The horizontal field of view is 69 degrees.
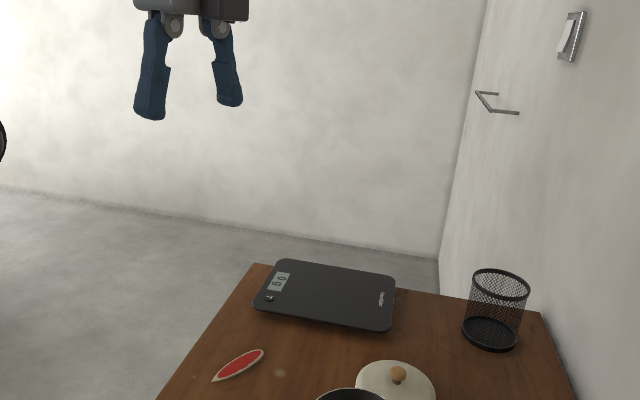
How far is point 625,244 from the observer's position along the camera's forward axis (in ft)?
1.80

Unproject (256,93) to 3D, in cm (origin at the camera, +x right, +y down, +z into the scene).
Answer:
(-34.8, -58.4, 253.7)

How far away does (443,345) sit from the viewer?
0.69 meters

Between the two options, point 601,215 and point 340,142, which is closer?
point 601,215

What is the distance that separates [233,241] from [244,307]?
1.97 meters

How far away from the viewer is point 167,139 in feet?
9.02

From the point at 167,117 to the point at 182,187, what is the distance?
43.1 cm

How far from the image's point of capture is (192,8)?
0.33m

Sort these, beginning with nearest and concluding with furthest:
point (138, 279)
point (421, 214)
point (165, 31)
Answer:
1. point (165, 31)
2. point (138, 279)
3. point (421, 214)

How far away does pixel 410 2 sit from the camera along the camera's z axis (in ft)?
7.29

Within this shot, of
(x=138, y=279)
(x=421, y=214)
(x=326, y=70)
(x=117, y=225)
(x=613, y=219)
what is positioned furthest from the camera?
(x=117, y=225)

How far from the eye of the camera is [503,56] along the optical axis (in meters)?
1.53

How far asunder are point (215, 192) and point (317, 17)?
117.2 centimetres

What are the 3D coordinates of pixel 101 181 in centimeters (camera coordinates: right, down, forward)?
(-139.3, -11.8, 295.0)

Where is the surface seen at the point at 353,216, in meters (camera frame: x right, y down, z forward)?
(0.193, 0.095, 2.672)

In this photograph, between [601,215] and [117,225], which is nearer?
[601,215]

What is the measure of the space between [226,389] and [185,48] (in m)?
2.31

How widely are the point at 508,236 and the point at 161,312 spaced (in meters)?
1.51

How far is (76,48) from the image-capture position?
8.748 ft

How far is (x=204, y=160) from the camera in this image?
2.75 metres

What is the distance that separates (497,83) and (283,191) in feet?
4.74

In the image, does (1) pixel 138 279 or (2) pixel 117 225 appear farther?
(2) pixel 117 225

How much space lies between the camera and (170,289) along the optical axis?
217.8 cm
